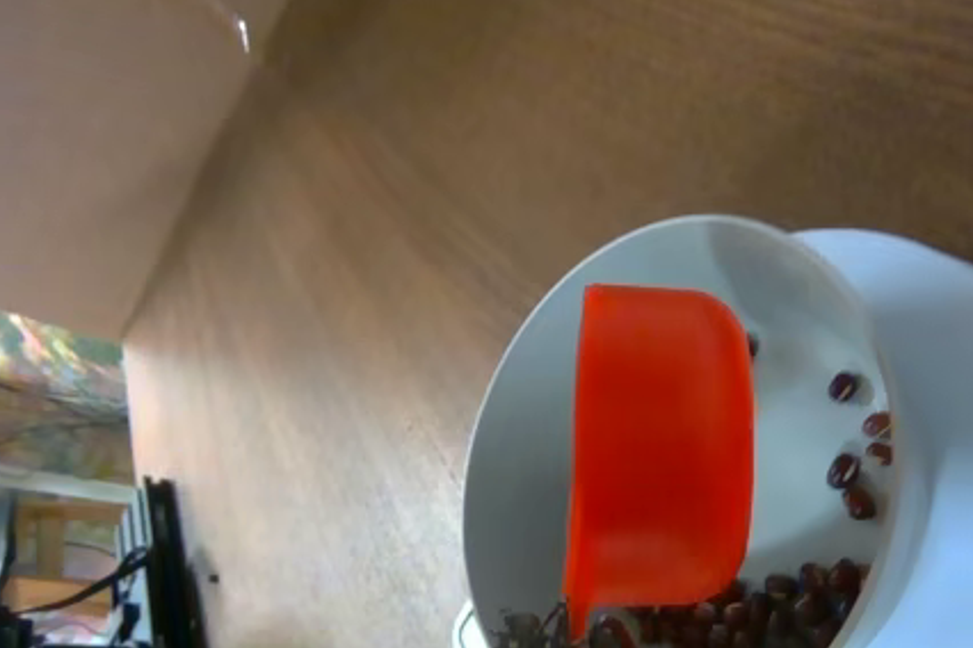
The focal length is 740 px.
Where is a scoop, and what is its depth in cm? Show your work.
Location: (663, 370)
Opposite edges: (654, 603), (672, 291)
Size in pixels = √((672 − 654)² + (603 − 291)²) = 313 px
Physical size ≈ 4.4 cm
Distance = focal length × physical size / size in pixels = 740 × 4.4 / 313 = 10.4 cm
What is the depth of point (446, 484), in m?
0.357
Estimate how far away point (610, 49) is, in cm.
36.3
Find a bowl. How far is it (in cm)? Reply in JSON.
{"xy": [725, 256], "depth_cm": 17.7}
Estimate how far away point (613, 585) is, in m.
0.096
